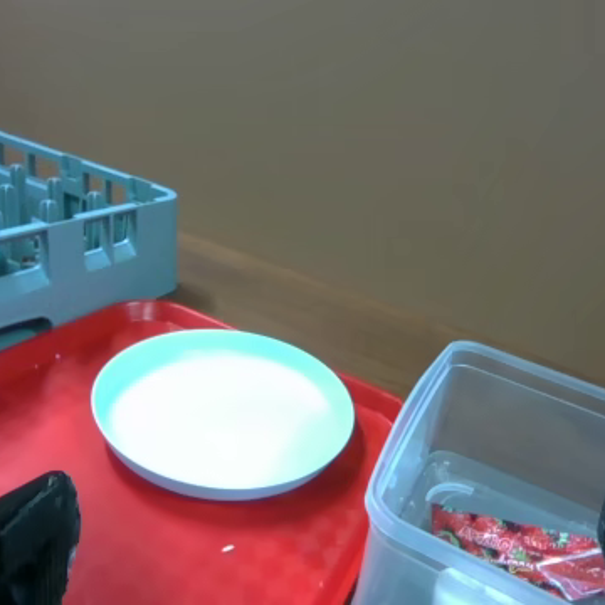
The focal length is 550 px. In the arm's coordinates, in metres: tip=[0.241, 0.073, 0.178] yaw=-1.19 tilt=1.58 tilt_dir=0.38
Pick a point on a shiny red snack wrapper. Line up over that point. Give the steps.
Shiny red snack wrapper: pixel (552, 557)
Where the gripper would land: below the image
Gap right in the image ≈ 0.165 m
Gap up in the image ≈ 0.159 m
Image right, in the arm's axes = (cos(yaw), sin(yaw)) = (cos(-1.19), sin(-1.19)) = (0.372, -0.928)
Image up, in the arm's axes = (-sin(yaw), cos(yaw)) = (0.928, 0.372)
Move = gap right * image right + gap up * image up = 0.165 * (0.372, -0.928) + 0.159 * (0.928, 0.372) = (0.209, -0.094) m
New position = tip + move = (0.241, 0.073) + (0.209, -0.094) = (0.450, -0.021) m
Distance to move = sqrt(0.209^2 + (-0.094)^2) = 0.229 m
Already lined up (within 0.02 m)? 0.229 >= 0.02, so no
